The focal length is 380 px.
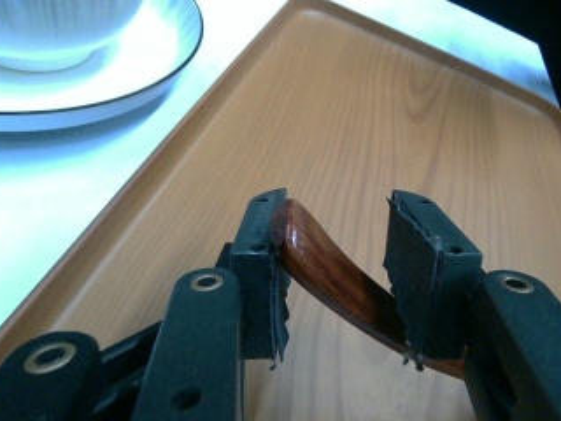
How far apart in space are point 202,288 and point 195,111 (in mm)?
143

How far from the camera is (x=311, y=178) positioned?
0.20 meters

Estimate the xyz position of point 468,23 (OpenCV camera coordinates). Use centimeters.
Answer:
(22.6, -22.4, 44.1)

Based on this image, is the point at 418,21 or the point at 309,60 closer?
the point at 309,60

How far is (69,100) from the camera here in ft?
0.62

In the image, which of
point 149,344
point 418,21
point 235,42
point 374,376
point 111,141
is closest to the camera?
point 149,344

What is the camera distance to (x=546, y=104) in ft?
1.08

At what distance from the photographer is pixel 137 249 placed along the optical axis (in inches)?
5.98

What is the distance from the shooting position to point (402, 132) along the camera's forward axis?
252 millimetres

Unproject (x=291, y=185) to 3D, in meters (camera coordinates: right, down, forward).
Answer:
(0.006, -0.013, 0.196)

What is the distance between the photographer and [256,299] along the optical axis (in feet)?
0.26

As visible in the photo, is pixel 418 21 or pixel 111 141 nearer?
pixel 111 141

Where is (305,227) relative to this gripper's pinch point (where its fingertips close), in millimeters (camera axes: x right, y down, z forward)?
(-10, -4, -20)

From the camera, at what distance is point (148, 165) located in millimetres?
166

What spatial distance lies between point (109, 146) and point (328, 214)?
0.361 ft

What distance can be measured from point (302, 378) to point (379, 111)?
0.19m

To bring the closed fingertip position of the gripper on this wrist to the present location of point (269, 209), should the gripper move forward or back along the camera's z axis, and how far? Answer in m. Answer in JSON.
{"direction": "back", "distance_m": 0.018}

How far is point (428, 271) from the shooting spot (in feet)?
0.25

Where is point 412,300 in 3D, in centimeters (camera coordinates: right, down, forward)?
(3.0, 2.1, 8.5)

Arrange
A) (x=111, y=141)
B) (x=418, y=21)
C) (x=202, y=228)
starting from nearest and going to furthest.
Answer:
(x=202, y=228)
(x=111, y=141)
(x=418, y=21)

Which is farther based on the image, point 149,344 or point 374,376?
point 374,376

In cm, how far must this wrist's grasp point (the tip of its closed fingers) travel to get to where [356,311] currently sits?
2.8

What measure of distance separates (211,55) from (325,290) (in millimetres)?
214

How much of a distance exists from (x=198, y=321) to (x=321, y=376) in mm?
92

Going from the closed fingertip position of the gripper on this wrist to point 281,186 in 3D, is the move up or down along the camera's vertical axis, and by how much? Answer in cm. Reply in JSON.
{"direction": "up", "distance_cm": 2.0}

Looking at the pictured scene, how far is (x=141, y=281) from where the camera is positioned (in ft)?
0.47

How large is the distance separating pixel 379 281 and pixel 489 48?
0.37m
